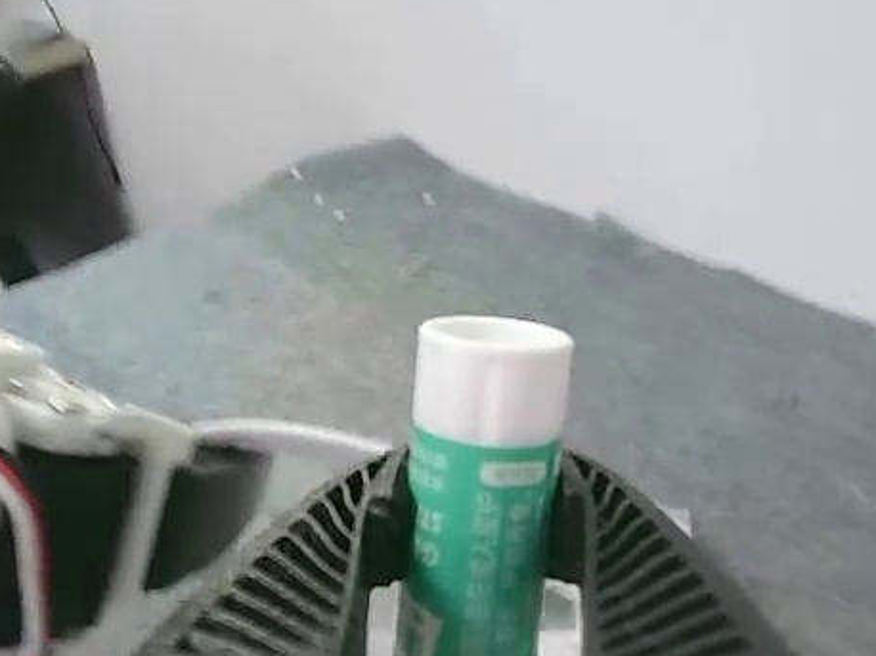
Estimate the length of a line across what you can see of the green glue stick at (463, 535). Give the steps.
True size ≈ 1.8 cm
Edge pixels: (414, 531), (547, 544)
Apparent size = √((547 - 414)² + (544 - 531)²) = 134 px
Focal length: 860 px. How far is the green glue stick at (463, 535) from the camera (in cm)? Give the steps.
Distance = focal length · true size / apparent size = 860 · 1.8 / 134 = 11.6 cm
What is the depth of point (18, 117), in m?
1.209
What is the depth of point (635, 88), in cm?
57.0
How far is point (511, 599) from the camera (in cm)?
11.5
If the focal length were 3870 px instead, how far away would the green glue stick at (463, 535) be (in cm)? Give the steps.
Distance = focal length · true size / apparent size = 3870 · 1.8 / 134 = 52.0 cm
